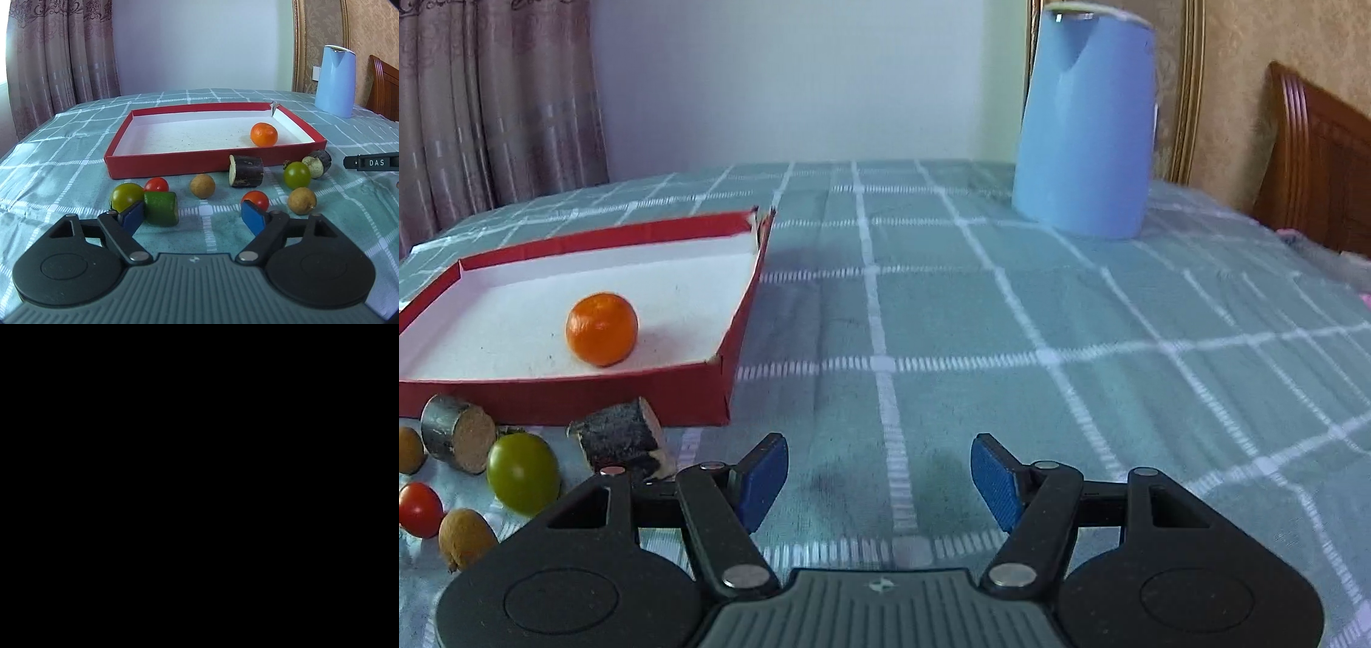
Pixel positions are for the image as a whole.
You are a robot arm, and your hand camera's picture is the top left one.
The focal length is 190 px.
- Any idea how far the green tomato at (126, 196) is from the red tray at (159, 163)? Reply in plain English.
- That's roughly 0.068 m.
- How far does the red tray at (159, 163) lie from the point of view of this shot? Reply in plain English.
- Somewhere near 0.214 m.
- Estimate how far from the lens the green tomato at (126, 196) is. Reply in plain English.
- About 0.155 m from the camera.
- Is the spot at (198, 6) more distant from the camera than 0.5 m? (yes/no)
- Yes
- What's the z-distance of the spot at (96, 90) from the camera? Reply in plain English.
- I'd say 1.101 m.
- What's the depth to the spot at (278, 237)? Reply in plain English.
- Estimated at 0.073 m.
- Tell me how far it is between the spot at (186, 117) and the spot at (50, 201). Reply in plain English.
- The distance is about 0.296 m.
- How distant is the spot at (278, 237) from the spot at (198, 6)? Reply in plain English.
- ~1.283 m
